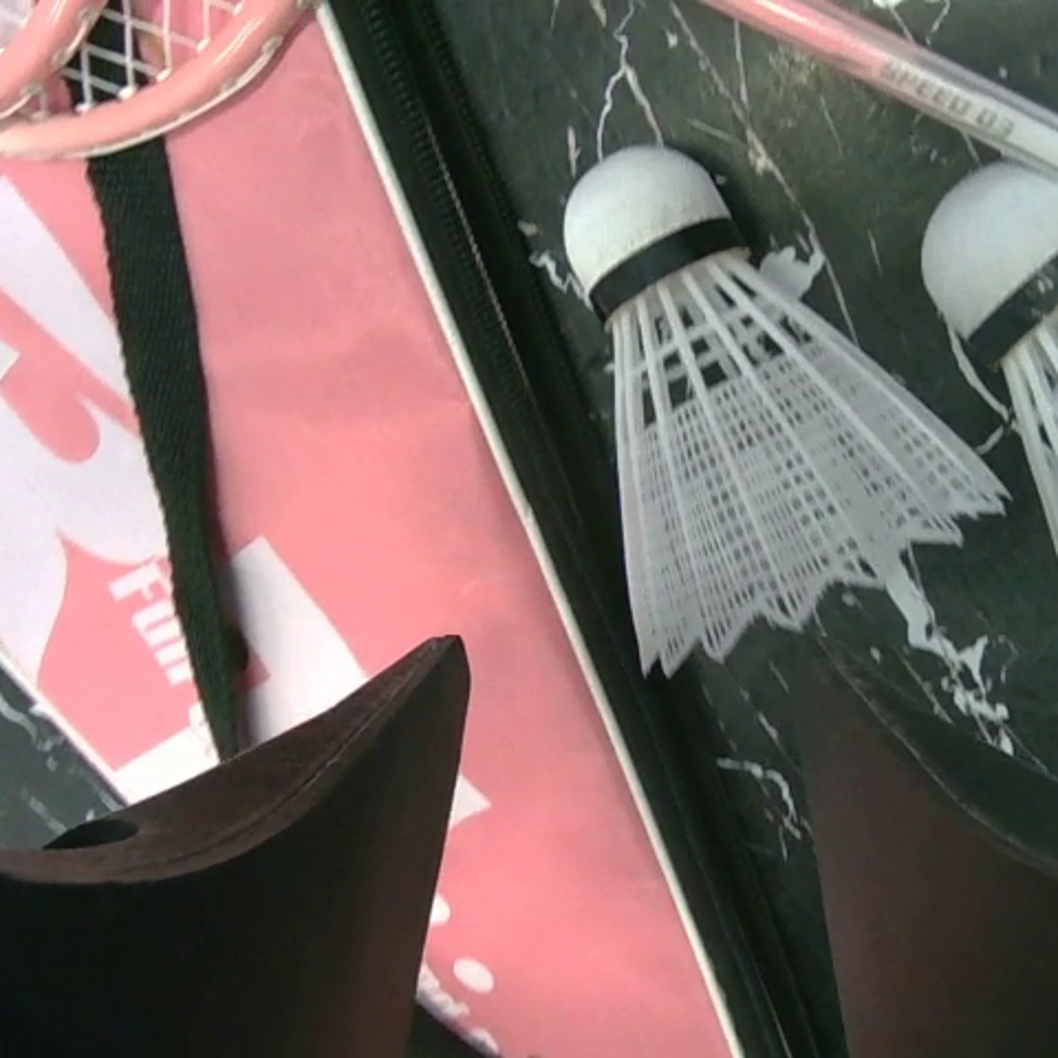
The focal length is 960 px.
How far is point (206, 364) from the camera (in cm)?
19.5
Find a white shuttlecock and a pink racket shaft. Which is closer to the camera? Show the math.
White shuttlecock: at (799, 472), depth ≈ 18.0 cm
Pink racket shaft: at (862, 49), depth ≈ 13.0 cm
Compare the depths: 13.0 < 18.0
Closer: pink racket shaft
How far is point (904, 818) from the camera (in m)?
0.090
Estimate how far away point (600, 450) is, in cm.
19.0
